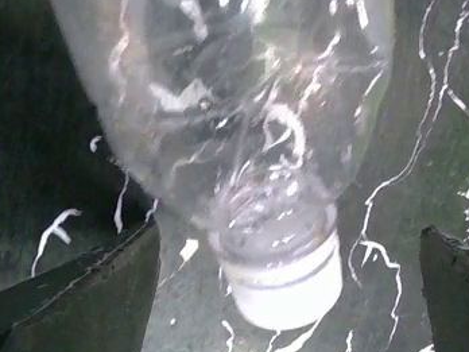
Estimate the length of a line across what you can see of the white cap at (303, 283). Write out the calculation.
Actual size ≈ 2.8 cm
Opposite edges: (235, 300), (342, 274)
Size in the image = √((342 - 235)² + (300 - 274)²) = 110 px
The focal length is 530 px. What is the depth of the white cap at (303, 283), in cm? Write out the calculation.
Distance from the camera = focal length × actual size / size in the image = 530 × 2.8 / 110 = 13.5 cm
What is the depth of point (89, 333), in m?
0.100
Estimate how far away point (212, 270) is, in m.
0.167
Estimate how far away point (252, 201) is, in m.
0.108
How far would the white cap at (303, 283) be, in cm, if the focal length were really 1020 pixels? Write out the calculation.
Distance from the camera = focal length × actual size / size in the image = 1020 × 2.8 / 110 = 26.0 cm
